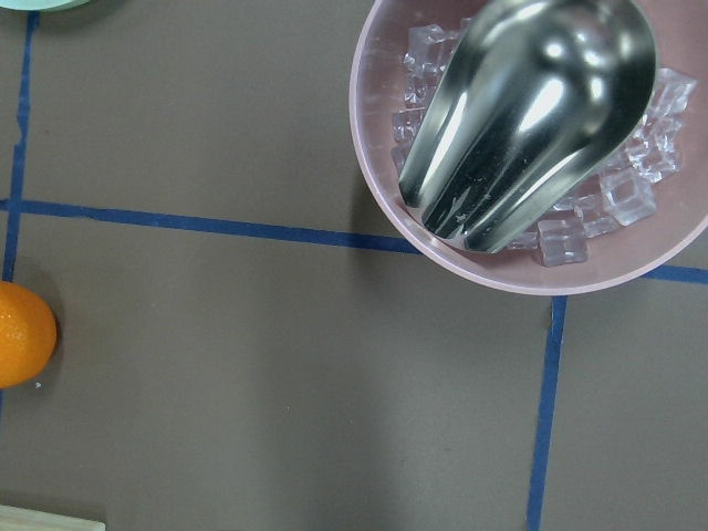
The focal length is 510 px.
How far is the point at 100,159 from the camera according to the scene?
1.245ft

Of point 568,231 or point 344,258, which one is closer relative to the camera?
point 568,231

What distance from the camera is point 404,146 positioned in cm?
32.0

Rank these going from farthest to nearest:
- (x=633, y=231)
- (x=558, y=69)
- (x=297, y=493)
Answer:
(x=297, y=493) > (x=633, y=231) > (x=558, y=69)

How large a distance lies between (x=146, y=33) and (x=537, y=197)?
0.986 feet

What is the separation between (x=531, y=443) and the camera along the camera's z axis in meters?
0.354

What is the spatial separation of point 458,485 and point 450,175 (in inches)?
8.61

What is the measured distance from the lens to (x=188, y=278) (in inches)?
14.77

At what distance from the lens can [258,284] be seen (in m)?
0.370

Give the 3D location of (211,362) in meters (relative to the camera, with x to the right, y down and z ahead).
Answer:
(-0.105, 0.072, 0.375)

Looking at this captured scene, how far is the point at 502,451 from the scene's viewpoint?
0.356 meters

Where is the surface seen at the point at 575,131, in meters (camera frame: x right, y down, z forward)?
(0.115, -0.069, 0.267)

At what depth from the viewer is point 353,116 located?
26.7 cm

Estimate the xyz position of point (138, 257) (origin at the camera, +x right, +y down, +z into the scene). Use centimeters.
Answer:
(-16.0, -0.5, 37.8)

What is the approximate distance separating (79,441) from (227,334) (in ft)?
0.466

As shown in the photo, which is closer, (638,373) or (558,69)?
(558,69)

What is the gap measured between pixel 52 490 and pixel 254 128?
31.3 cm

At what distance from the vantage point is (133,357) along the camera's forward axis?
38.0 centimetres

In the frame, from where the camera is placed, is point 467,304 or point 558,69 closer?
point 558,69

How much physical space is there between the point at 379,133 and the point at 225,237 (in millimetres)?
141

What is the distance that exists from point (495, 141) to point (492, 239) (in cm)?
5.4

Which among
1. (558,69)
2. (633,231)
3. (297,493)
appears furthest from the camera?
(297,493)

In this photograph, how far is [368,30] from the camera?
275 millimetres
